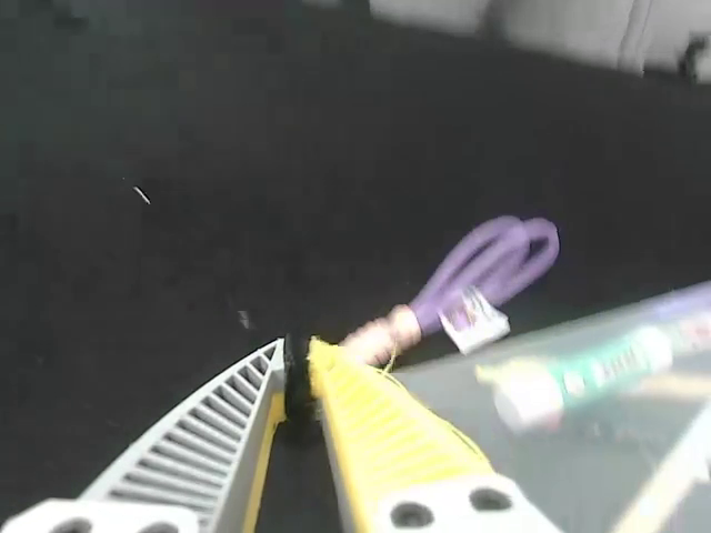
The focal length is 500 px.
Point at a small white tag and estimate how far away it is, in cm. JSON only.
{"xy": [474, 317], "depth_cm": 25.8}
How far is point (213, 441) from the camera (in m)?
0.095
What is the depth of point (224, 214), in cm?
28.4
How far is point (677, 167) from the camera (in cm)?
32.7
